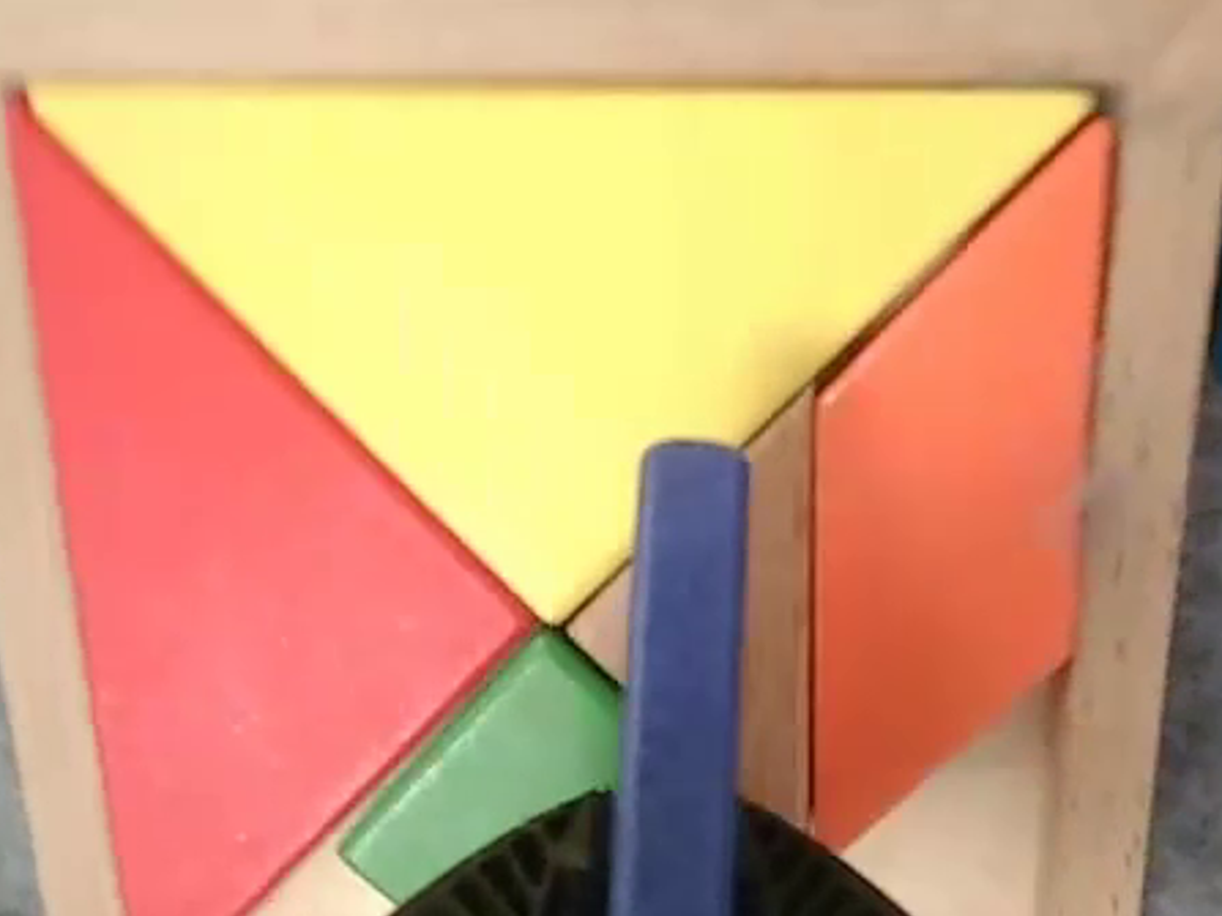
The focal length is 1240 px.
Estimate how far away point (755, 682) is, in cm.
13.0
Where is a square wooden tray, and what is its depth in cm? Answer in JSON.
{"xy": [1185, 422], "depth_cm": 11.8}
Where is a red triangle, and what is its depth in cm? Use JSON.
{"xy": [241, 638], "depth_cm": 13.6}
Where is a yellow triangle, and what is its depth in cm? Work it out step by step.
Pixel: (569, 283)
Endpoints: (557, 619), (560, 88)
Size in the image = √((560 − 557)² + (619 − 88)²) = 531 px
Actual size ≈ 5.1 cm
Depth = focal length × actual size ÷ size in the image = 1240 × 5.1 ÷ 531 = 11.9 cm
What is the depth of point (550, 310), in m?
0.122
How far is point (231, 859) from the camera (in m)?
0.143
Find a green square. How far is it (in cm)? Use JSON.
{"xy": [474, 775], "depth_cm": 13.6}
